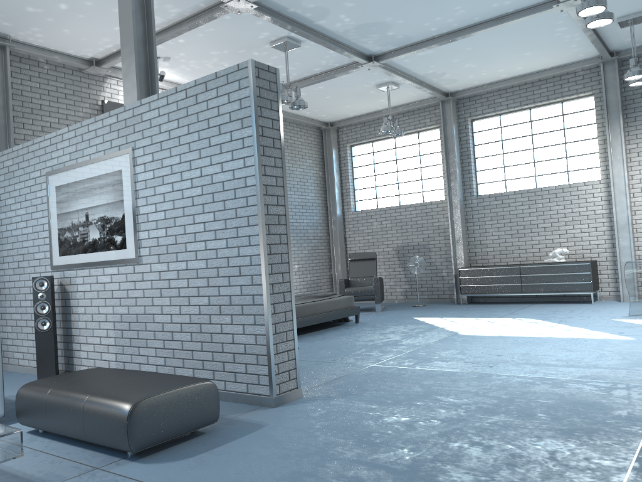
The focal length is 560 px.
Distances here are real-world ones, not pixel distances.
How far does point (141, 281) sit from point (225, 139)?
5.04ft

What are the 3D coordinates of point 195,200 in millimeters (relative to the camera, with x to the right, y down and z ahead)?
(-989, -320, 4395)

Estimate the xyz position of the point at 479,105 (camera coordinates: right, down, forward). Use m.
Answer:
(3.00, -2.56, 10.49)

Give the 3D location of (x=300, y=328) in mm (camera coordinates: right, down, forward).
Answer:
(-307, 1318, 8375)

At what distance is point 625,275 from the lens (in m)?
7.32

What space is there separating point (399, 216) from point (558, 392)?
7.88 m

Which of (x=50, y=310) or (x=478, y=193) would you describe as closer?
(x=50, y=310)

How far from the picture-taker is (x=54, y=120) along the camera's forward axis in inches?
295

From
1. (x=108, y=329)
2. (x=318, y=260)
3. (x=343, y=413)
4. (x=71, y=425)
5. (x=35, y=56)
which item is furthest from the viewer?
(x=318, y=260)

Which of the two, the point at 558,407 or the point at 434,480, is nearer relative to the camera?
the point at 434,480

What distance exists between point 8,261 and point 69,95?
2.63 meters

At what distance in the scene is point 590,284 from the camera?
29.3ft

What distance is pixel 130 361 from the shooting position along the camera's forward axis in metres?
4.95

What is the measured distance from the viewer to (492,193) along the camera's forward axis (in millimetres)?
10522

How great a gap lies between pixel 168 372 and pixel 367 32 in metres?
5.15

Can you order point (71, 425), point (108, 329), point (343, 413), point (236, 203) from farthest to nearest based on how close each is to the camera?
point (108, 329)
point (236, 203)
point (343, 413)
point (71, 425)

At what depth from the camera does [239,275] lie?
4.12 meters

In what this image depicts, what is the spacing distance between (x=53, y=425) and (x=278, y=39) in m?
5.68

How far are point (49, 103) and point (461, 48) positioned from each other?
19.2ft

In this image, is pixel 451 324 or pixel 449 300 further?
pixel 449 300

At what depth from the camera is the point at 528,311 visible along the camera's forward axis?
851 centimetres

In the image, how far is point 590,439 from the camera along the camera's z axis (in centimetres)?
287

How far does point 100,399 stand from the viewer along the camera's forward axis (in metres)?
3.16
